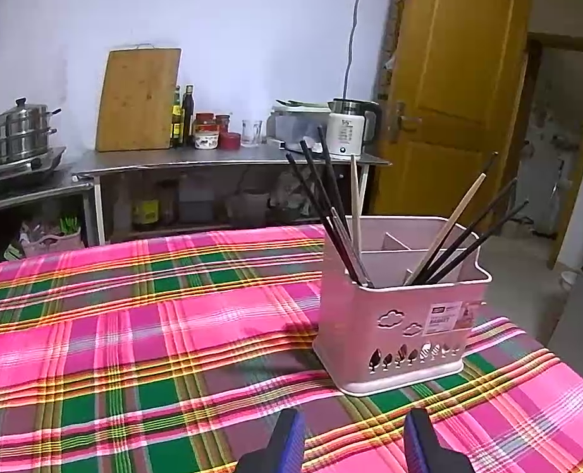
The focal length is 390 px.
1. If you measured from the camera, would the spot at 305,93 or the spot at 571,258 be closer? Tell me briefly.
The spot at 305,93, it seems.
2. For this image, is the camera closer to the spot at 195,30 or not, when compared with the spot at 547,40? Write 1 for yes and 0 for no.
1
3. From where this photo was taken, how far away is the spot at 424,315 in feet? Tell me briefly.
It's about 1.1 feet away.
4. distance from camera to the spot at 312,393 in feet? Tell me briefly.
Estimated at 1.1 feet.
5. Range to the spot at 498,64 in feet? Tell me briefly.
Depth: 5.6 feet.
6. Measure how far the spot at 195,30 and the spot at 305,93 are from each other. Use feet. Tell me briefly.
Straight line: 2.0 feet.
